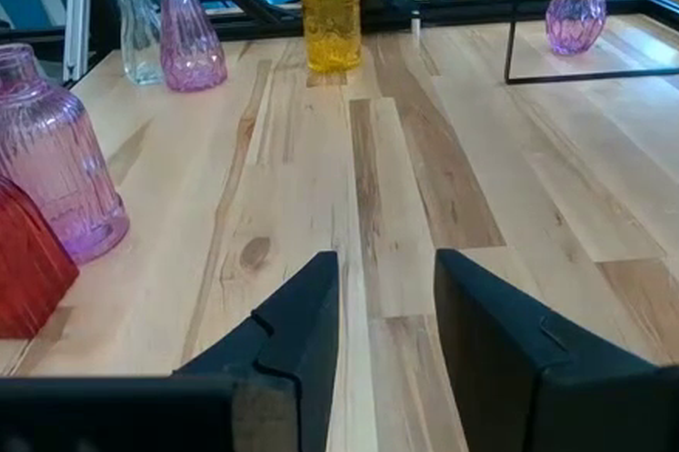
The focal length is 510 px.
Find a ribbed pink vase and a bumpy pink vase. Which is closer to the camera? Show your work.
Ribbed pink vase: at (30, 127), depth ≈ 27.3 cm
Bumpy pink vase: at (576, 8), depth ≈ 53.6 cm
Depths: 27.3 < 53.6
Answer: ribbed pink vase
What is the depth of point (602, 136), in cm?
40.6
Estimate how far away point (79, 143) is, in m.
0.294
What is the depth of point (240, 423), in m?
0.037
